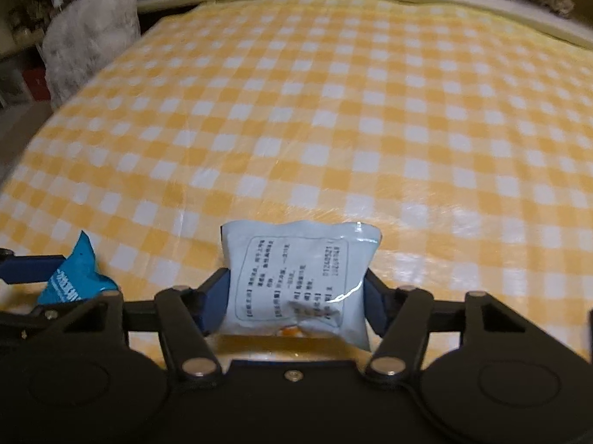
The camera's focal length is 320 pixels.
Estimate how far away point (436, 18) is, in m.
0.366
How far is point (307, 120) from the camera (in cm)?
27.2
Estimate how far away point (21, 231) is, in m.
0.223
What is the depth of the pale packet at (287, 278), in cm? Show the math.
Actual size ≈ 5.4 cm
Endpoints: (230, 273), (362, 286)
Size in pixels = √((362 - 230)² + (286 - 273)²) = 133 px
Depth = focal length · actual size / size in pixels = 320 · 5.4 / 133 = 13.0 cm
